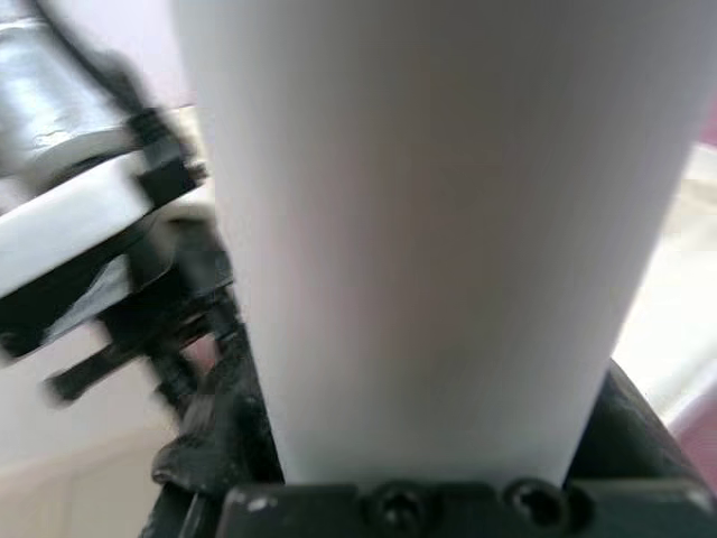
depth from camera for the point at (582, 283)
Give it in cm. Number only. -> 5.7
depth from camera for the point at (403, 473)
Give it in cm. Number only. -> 6.9
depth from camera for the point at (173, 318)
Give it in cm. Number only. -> 15.8
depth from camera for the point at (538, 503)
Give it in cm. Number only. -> 5.8
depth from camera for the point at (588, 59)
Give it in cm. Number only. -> 4.4
